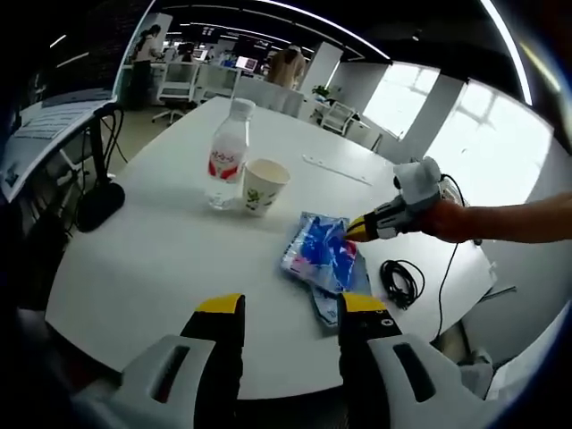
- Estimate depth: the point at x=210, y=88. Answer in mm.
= 1981
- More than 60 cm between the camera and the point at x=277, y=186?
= No
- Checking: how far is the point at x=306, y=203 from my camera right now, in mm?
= 410
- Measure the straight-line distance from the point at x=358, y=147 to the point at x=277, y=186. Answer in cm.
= 101.3
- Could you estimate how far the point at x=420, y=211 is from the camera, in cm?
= 24.3
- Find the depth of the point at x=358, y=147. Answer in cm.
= 110.5
